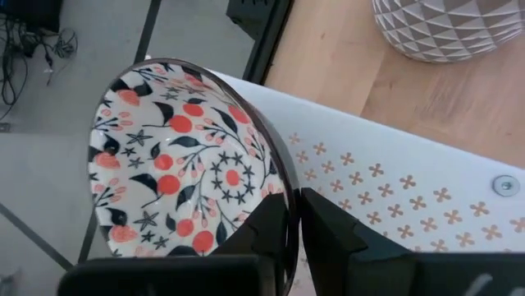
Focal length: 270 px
**how far ahead of the gripper tips is the floral bowl at [184, 168] along its axis
Measure in millimetres. Tell me briefly.**
Around 50 mm to go.

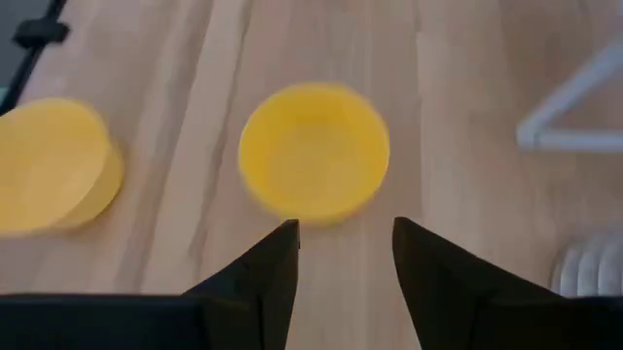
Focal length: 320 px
**how far ahead of the gripper tips is the bowl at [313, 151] along its axis
Measure in millimetres. Tell me briefly.**
Around 189 mm to go.

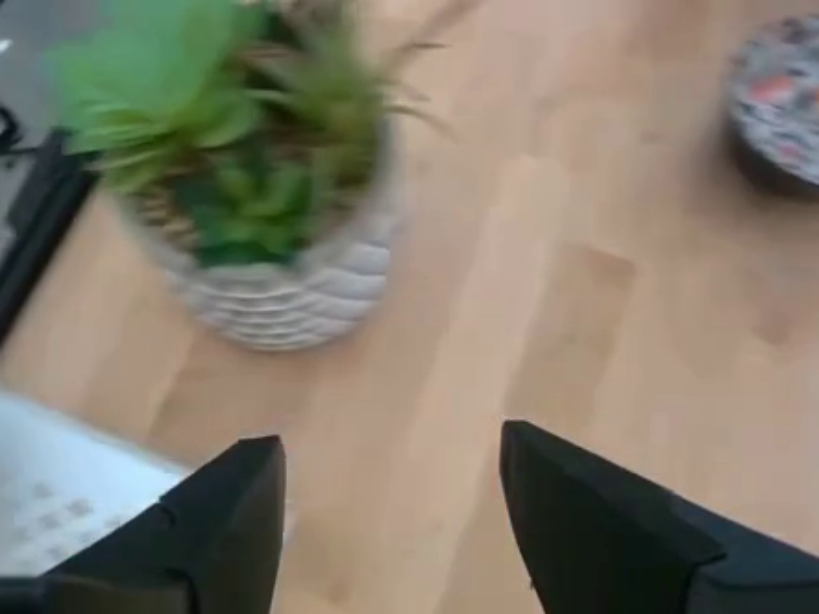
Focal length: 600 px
**how far ahead of the gripper tips is the plant pot at [272, 278] along its axis
Measure in millimetres. Tell me briefly.**
Around 142 mm to go.

